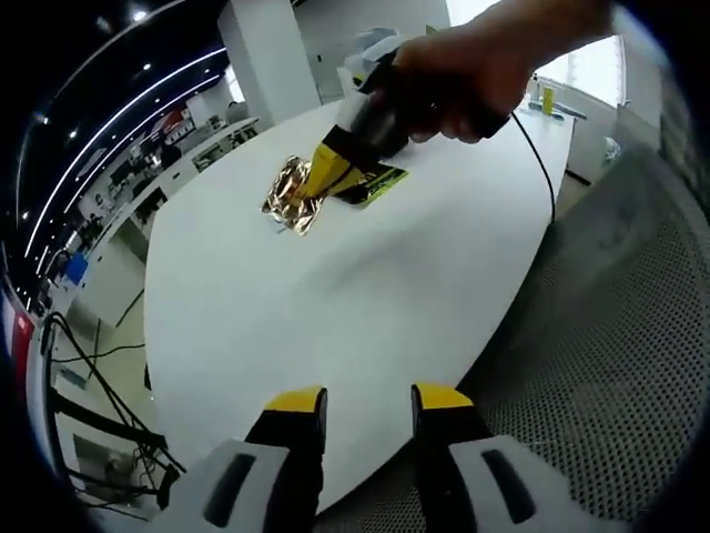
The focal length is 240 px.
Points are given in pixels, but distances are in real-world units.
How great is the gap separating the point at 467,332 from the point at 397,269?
0.09 meters

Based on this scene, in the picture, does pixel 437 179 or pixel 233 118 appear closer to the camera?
pixel 437 179

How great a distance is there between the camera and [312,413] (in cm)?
8.1

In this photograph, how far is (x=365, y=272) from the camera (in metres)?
0.23

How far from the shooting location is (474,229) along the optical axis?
0.783 ft

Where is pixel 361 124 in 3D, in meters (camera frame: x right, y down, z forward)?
(-0.004, -0.113, 0.143)

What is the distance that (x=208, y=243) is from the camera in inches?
13.46

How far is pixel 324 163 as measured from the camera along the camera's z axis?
0.17m

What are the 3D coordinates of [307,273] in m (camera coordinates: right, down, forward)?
(-0.062, -0.008, 0.246)

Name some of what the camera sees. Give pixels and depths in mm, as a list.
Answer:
- crumpled gold foil sachet (286, 198): 196 mm
- white table (333, 322): 203 mm

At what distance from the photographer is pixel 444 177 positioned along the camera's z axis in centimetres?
31.3

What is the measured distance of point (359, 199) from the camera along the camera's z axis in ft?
1.01

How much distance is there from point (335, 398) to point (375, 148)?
19.4cm

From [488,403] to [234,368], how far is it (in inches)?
8.75

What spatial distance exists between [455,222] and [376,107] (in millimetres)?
160

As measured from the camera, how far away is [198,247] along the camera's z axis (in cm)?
34.8

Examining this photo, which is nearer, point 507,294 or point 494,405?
point 494,405

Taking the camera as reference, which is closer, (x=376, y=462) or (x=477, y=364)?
(x=376, y=462)
